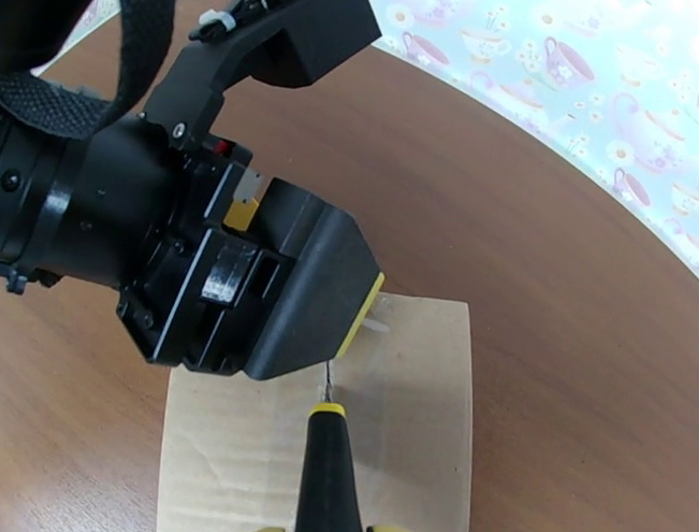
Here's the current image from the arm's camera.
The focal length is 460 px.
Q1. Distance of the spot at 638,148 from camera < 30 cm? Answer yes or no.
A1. No

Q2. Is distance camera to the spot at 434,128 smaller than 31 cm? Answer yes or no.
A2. No

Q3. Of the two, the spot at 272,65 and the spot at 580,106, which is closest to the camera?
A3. The spot at 272,65

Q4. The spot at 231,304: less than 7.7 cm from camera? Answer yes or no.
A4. No

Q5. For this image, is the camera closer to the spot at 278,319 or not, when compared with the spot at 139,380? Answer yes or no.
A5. Yes

